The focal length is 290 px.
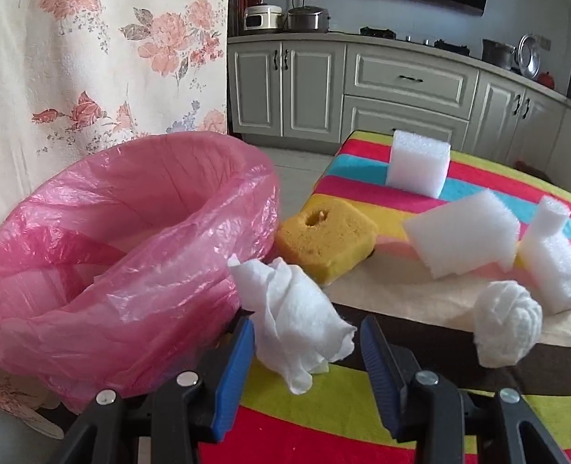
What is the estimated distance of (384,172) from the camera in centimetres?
33.4

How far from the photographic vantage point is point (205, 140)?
240 mm

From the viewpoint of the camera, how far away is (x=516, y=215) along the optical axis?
0.875ft

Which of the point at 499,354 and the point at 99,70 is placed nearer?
the point at 499,354

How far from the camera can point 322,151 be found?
179.7 centimetres

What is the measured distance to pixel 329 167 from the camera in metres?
0.349

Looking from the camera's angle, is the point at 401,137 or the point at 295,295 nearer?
the point at 295,295

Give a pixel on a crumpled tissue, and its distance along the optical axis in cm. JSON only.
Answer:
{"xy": [295, 315], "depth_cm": 12.2}

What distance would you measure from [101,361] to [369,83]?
1.673m

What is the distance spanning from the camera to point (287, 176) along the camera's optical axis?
1.613 meters

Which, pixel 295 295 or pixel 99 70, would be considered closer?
pixel 295 295

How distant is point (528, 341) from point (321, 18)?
2.002m

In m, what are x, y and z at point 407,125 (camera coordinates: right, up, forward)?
(0.687, 0.628, 1.459)

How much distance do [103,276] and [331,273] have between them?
0.140 meters

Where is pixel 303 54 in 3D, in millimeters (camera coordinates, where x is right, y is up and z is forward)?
(86, 1040, 1435)

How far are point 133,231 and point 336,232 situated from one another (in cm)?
25.1

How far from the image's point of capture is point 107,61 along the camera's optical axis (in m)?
0.254

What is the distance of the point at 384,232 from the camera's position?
0.247 metres
